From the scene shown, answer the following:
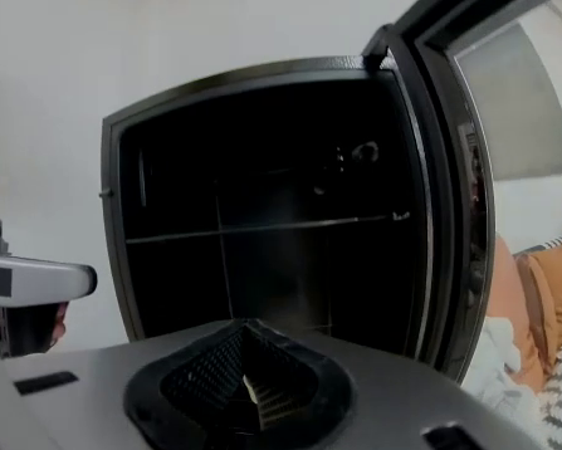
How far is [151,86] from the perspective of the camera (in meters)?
0.495

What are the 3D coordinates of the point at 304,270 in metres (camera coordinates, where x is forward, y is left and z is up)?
(0.470, -0.061, -0.114)

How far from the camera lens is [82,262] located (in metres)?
0.344

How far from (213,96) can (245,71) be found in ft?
0.145

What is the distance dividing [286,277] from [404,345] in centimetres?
31.1

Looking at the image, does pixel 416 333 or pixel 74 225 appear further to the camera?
pixel 74 225

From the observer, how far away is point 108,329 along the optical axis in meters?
0.382

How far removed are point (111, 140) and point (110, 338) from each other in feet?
1.912

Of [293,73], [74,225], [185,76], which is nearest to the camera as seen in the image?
[293,73]

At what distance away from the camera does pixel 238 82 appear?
0.168 meters

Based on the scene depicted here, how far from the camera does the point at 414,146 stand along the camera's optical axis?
0.544 feet

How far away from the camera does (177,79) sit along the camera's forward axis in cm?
51.3

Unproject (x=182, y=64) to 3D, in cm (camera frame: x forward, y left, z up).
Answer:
(51.2, 32.9, 58.9)

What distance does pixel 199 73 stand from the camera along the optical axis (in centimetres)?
51.4

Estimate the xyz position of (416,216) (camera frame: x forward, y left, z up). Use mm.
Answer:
(175, -136, 9)

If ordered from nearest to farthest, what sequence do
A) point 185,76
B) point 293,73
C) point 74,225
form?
point 293,73
point 74,225
point 185,76

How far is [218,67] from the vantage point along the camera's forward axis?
1.683 feet

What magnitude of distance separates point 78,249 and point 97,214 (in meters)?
0.125

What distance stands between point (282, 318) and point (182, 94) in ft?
1.674

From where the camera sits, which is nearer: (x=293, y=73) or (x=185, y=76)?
(x=293, y=73)

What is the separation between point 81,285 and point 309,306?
1.560 feet

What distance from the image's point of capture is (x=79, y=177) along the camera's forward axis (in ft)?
1.161

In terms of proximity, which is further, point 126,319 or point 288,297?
point 288,297
